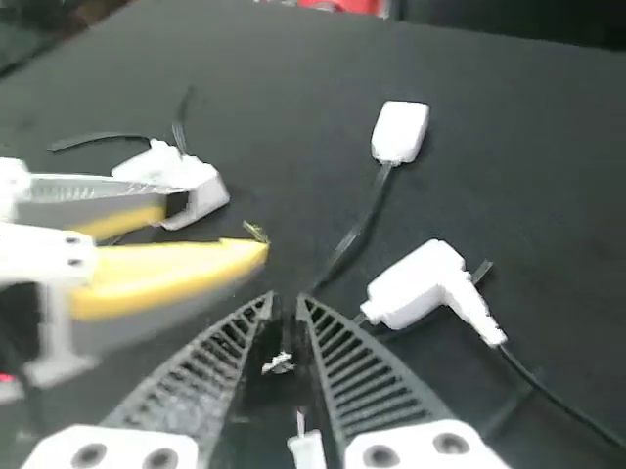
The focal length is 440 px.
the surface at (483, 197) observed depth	0.28 m
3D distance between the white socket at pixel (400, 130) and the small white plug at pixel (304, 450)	0.21 m
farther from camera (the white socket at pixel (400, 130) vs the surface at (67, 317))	The white socket at pixel (400, 130)
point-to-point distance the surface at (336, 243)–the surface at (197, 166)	0.12 m
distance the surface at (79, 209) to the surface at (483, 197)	0.23 m
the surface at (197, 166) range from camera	0.31 m
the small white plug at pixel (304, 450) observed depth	0.21 m
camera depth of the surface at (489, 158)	0.30 m
